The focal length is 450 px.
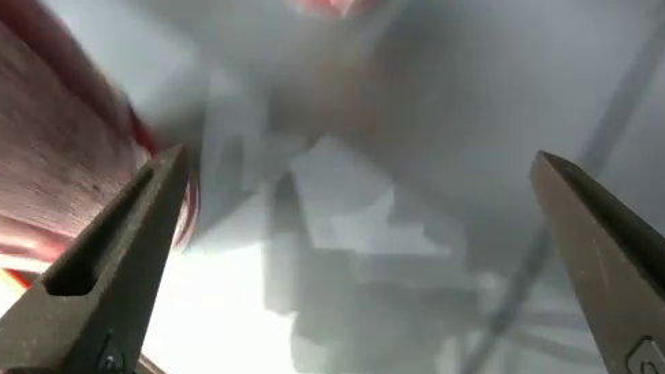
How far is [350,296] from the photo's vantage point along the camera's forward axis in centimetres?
20.7

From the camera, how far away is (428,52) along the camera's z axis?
9.53 inches

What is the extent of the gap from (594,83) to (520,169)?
0.220 feet

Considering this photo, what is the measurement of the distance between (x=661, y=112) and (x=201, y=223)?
24.5 cm

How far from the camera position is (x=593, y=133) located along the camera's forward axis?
23.1 cm

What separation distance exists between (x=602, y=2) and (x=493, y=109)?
96 mm

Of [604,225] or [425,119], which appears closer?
[604,225]

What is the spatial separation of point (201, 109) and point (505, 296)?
0.177 meters

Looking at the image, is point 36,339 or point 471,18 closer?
point 36,339

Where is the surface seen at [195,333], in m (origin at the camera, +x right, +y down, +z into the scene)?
(-0.061, 0.066, 0.202)

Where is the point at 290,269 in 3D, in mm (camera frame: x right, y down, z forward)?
(-20, 39, 211)

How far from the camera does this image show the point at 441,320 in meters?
0.205

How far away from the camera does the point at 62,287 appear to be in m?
0.079

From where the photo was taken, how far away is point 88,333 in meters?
0.071

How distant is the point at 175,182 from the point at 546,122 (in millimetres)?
195

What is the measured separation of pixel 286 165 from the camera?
0.736 feet

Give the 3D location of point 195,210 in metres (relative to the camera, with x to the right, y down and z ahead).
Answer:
(-0.067, 0.012, 0.217)

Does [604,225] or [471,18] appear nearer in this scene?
[604,225]

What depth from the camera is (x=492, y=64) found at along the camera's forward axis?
24.0 centimetres

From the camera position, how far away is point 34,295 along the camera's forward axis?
75mm

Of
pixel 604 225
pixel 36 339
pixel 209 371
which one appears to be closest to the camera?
pixel 36 339

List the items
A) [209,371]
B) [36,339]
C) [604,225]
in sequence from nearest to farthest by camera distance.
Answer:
[36,339]
[604,225]
[209,371]

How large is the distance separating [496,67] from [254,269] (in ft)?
0.541
